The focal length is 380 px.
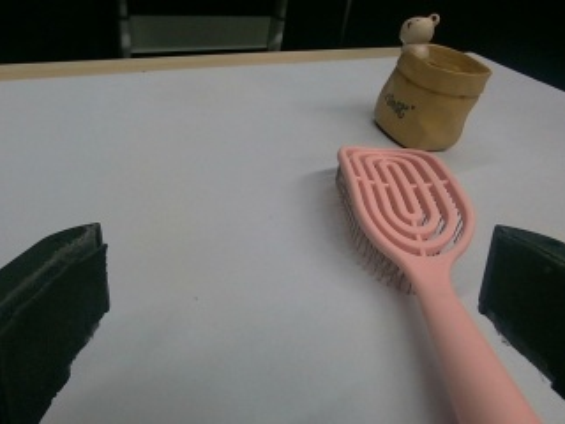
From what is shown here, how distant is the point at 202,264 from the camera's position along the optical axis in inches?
8.30

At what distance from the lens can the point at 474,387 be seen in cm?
15.5

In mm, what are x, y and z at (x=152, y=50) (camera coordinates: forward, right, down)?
(1629, -568, -706)

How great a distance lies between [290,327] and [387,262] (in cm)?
7.0

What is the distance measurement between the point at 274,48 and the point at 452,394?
198.4 cm

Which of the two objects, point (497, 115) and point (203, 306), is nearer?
point (203, 306)

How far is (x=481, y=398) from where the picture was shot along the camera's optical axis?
151mm

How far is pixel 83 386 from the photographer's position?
14.9cm

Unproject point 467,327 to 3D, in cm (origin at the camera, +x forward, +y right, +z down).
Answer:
(17.9, 8.4, 5.3)

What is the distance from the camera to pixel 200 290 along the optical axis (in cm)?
19.8

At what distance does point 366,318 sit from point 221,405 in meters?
0.088

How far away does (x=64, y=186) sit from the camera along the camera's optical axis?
0.775ft

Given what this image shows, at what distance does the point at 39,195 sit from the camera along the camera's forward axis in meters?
0.225

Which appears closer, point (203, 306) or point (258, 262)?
point (203, 306)

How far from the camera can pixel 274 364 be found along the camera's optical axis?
17.5 cm

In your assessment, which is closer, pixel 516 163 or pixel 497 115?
pixel 516 163

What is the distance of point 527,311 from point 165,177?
230 mm
